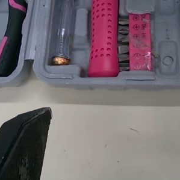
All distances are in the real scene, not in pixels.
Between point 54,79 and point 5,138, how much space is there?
0.324ft

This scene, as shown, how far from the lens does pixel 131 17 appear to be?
0.177 metres

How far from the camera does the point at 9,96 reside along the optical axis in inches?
7.67

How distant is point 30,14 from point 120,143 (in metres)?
0.120

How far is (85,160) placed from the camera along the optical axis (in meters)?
0.170

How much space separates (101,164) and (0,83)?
92 mm

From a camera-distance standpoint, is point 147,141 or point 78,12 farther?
point 78,12

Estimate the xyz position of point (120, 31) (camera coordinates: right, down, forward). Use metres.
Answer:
(0.023, -0.044, 0.179)

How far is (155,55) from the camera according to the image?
177 millimetres

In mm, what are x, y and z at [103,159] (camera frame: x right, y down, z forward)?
(10, 49, 168)

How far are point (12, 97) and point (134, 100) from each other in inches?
3.78

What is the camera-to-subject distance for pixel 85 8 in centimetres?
19.6

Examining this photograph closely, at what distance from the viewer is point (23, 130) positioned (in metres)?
0.075

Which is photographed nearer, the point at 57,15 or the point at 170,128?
the point at 170,128

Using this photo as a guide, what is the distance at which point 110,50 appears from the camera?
0.171m

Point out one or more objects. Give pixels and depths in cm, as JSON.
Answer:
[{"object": "tool case", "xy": [173, 19], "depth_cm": 18.6}]

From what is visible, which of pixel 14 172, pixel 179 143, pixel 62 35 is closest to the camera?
pixel 14 172

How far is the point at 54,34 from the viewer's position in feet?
0.605
